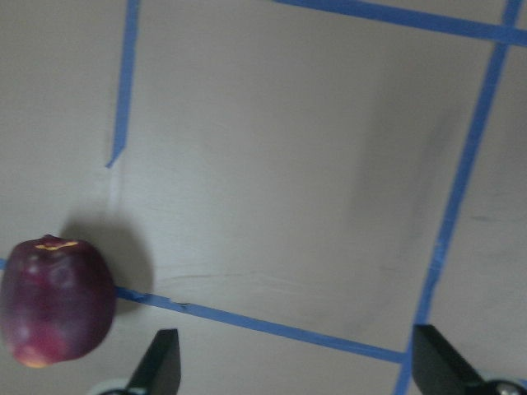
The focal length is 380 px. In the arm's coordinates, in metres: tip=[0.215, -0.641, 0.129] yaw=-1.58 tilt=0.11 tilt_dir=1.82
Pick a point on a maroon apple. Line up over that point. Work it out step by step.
Maroon apple: pixel (58, 292)
Where the gripper would land: (300, 250)
Error right in the picture ~ -0.169 m
Error up in the picture ~ -0.021 m
Picture right, in the arm's axes = (cos(yaw), sin(yaw)) = (cos(-1.58), sin(-1.58)) = (-0.009, -1.000)
Picture up, in the arm's axes = (-sin(yaw), cos(yaw)) = (1.000, -0.009)
Move = error right * picture right + error up * picture up = -0.169 * (-0.009, -1.000) + (-0.021) * (1.000, -0.009) = (-0.019, 0.169) m
Target = tip + move = (0.215, -0.641) + (-0.019, 0.169) = (0.196, -0.472) m
Length of the move = sqrt((-0.019)**2 + 0.169**2) = 0.170 m
Lined up already (within 0.02 m)? 0.170 >= 0.02, so no
